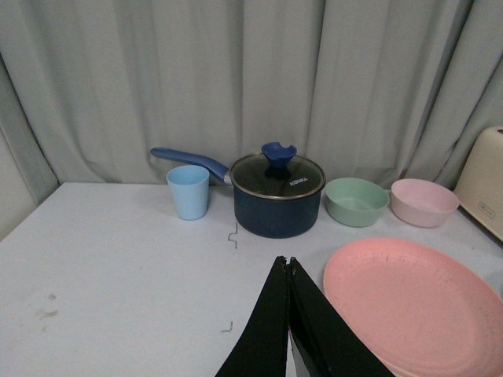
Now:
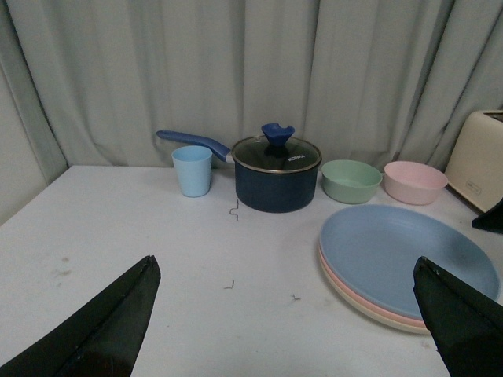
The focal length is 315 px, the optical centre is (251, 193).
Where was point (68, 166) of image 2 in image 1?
[59, 183]
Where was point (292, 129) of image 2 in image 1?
[294, 150]
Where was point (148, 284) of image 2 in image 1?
on the gripper
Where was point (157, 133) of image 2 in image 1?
[151, 151]
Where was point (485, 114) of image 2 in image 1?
[499, 131]
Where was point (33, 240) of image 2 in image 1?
[18, 273]
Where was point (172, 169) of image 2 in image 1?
[167, 188]
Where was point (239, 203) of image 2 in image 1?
[238, 227]
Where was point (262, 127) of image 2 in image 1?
[263, 147]
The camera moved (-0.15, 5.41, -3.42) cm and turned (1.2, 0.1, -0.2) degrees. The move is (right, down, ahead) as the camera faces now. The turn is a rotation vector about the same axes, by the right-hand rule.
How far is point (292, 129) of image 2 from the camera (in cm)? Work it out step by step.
Same point in image 1: (294, 150)
Lens distortion: small
Corrected for the turn = (294, 150) rotated by (-1.2, -0.1, 0.2) degrees = (293, 157)
Parallax in y = 157 - 129 = 28 px
Pixels from centre = 157 - 193 = -36 px
Depth = (focal length * move down - pixels from centre * move ahead) / parallax = (315 * 5.41 - (-36) * (-3.42)) / 28 = (1704.15 - 123.12) / 28 = 1581.03 / 28 = 56.5 cm
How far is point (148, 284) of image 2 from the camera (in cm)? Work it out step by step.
Same point in image 1: it moves with the camera, so can't triangulate
Depth by eye ≈ 9.2 cm
